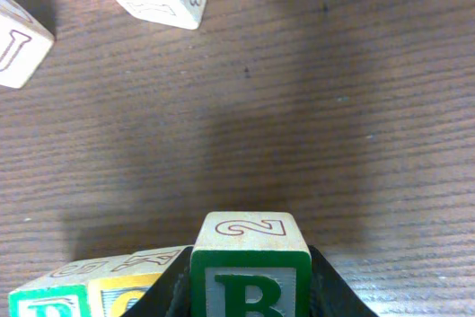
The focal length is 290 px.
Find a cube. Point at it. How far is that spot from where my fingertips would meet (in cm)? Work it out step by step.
Where the fingertips would meet: at (240, 265), depth ≈ 9.5 cm
Cube: at (250, 274), depth ≈ 7.1 cm
Forward = object depth - fingertip depth = 7.1 - 9.5 = -2.4 cm
Right of the fingertips ≈ 0.3 cm
Down from the fingertips ≈ -0.6 cm
Total distance = √(forward² + right² + down²) = √((-2.4)² + 0.3² + (-0.6)²) = 2.5 cm
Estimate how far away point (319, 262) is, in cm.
7.6
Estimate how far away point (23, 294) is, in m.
0.10
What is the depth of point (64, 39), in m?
0.13
